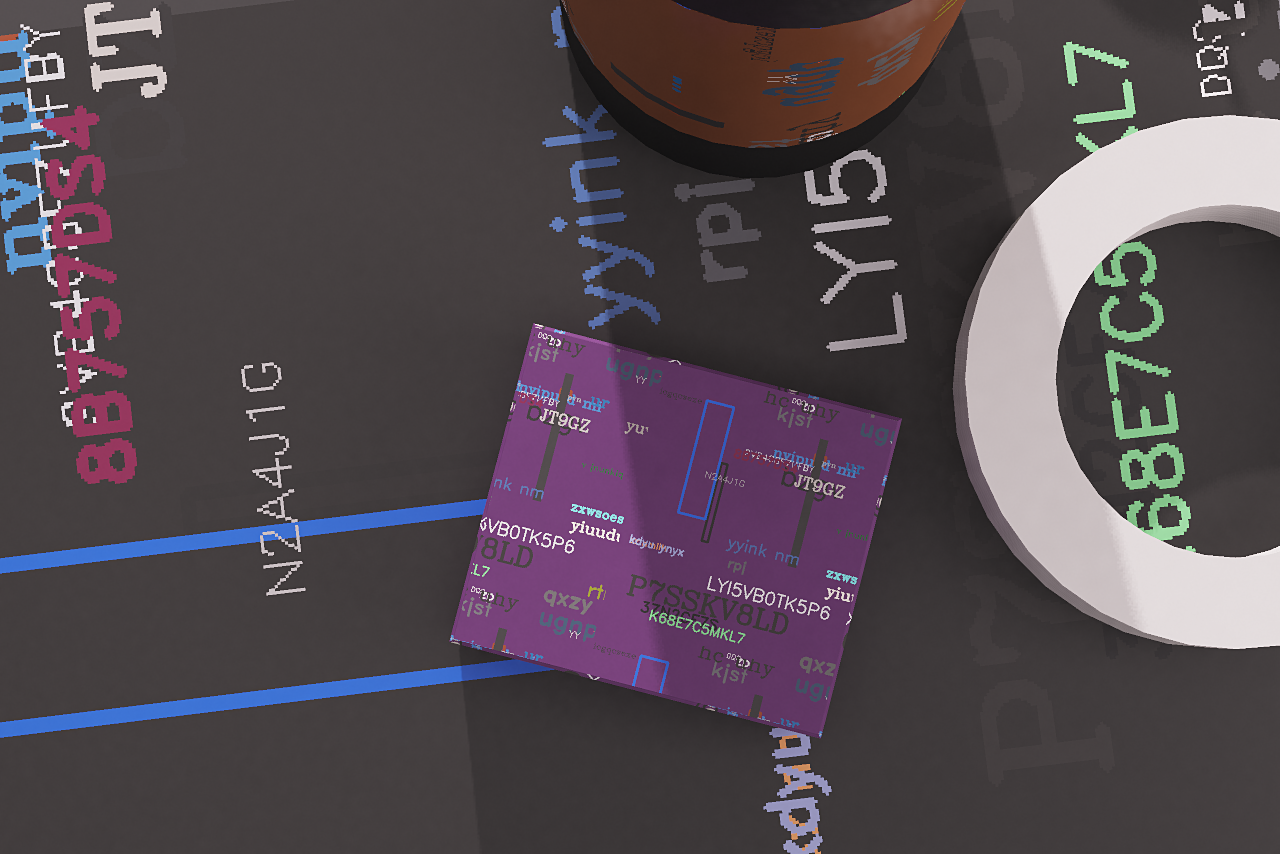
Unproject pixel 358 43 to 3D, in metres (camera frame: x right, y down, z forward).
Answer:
(-0.063, -0.086, 0.617)

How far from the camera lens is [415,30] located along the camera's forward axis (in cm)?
61.8

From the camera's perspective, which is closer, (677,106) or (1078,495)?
(677,106)

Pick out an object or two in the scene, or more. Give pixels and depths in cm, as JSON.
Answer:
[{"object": "box", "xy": [676, 530], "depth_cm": 58.1}]

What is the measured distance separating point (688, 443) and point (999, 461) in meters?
0.067

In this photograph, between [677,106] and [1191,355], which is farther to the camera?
[1191,355]

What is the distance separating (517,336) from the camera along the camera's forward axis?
61.3cm

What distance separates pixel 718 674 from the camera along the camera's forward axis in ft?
1.899

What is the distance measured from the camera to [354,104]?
61.6cm

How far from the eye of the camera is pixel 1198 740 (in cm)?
60.6

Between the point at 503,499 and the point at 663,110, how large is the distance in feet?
0.293

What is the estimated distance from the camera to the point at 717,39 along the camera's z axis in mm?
476

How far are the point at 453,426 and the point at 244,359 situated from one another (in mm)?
49

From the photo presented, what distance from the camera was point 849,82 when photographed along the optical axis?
51.7 cm

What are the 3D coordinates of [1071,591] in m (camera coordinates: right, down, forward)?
(0.092, 0.035, 0.584)

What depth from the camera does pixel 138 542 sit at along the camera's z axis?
60.9 centimetres

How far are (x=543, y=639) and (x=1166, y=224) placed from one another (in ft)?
0.548
